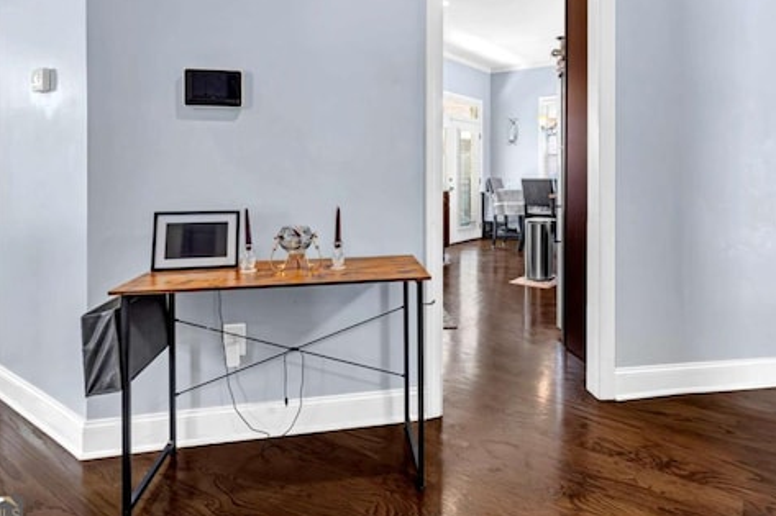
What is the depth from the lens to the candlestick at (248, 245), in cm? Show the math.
Opposite edges: (247, 208), (247, 273)
Physical size parallel to the image plane ≈ 24.9 cm
Size in pixels = 273 - 208 = 65 px
Focal length ≈ 570 px
Depth = focal length · physical size / size in pixels = 570 · 24.9 / 65 = 218.4 cm
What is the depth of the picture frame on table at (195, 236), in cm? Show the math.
Opposite edges: (152, 241), (240, 239)
Physical size parallel to the image plane ≈ 34.4 cm
Size in pixels = √((240 - 152)² + (241 - 239)²) = 88 px
Depth = focal length · physical size / size in pixels = 570 · 34.4 / 88 = 222.8 cm
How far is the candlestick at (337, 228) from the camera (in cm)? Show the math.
Opposite edges: (337, 206), (337, 247)
Physical size parallel to the image plane ≈ 16.4 cm
Size in pixels = 247 - 206 = 41 px
Depth = focal length · physical size / size in pixels = 570 · 16.4 / 41 = 228.0 cm
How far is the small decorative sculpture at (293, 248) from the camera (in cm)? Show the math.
Opposite edges: (270, 255), (322, 255)
Physical size parallel to the image plane ≈ 19.9 cm
Size in pixels = 322 - 270 = 52 px
Depth = focal length · physical size / size in pixels = 570 · 19.9 / 52 = 218.1 cm
